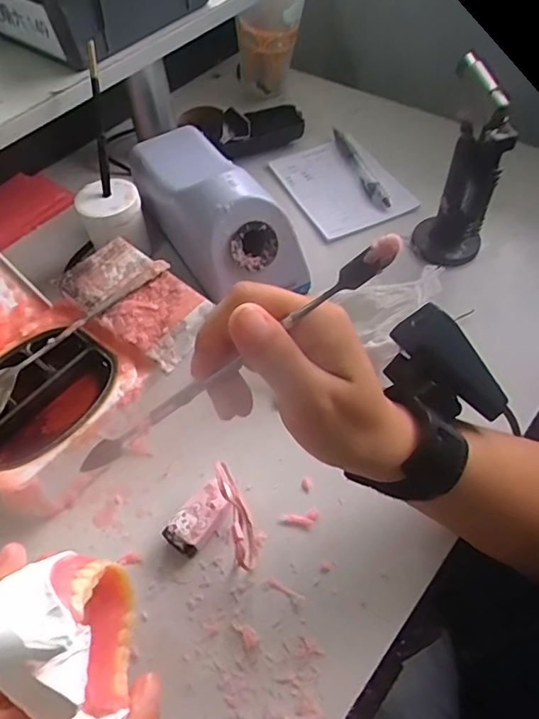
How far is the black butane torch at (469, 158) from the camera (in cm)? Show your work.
Opposite edges: (484, 63), (428, 264)
Real size across the view ≈ 17.3 cm
Size in pixels = √((484 − 428)² + (264 − 63)²) = 209 px
Focal length ≈ 520 px
Depth = focal length × real size / size in pixels = 520 × 17.3 / 209 = 43.0 cm
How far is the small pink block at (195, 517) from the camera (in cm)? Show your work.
Opposite edges: (218, 481), (165, 540)
Real size across the view ≈ 5.2 cm
Size in pixels = √((218 − 165)² + (540 − 481)²) = 79 px
Depth = focal length × real size / size in pixels = 520 × 5.2 / 79 = 34.2 cm
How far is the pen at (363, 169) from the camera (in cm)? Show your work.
Opposite edges: (333, 127), (388, 209)
Real size across the view ≈ 10.5 cm
Size in pixels = √((388 − 333)² + (209 − 127)²) = 99 px
Depth = focal length × real size / size in pixels = 520 × 10.5 / 99 = 55.2 cm
